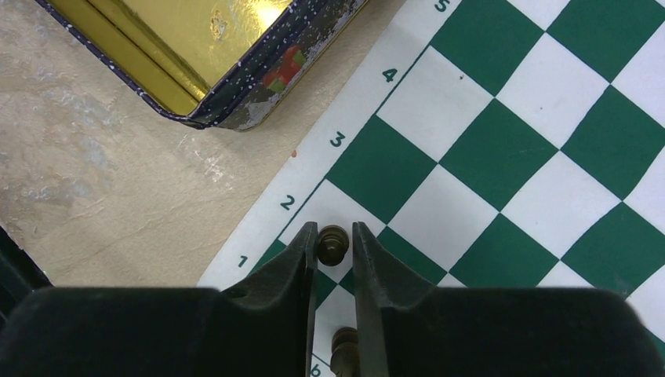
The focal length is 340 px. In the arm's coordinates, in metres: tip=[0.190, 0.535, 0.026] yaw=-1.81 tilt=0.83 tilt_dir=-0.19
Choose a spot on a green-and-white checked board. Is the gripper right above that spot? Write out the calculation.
Green-and-white checked board: at (481, 147)
Going straight down, the gripper lands at: (335, 227)
Offset right in the image ~ 0.065 m
Offset up in the image ~ 0.036 m
Image right, in the arm's axes = (cos(yaw), sin(yaw)) = (cos(-1.81), sin(-1.81)) = (-0.237, -0.972)
Image up, in the arm's axes = (-sin(yaw), cos(yaw)) = (0.972, -0.237)
Move = offset right * image right + offset up * image up = 0.065 * (-0.237, -0.972) + 0.036 * (0.972, -0.237) = (0.020, -0.072) m
Target = tip + move = (0.190, 0.535) + (0.020, -0.072) = (0.210, 0.463) m
Distance to move = sqrt(0.020**2 + (-0.072)**2) = 0.075 m
Lined up (within 0.02 m)? 0.075 >= 0.02, so no
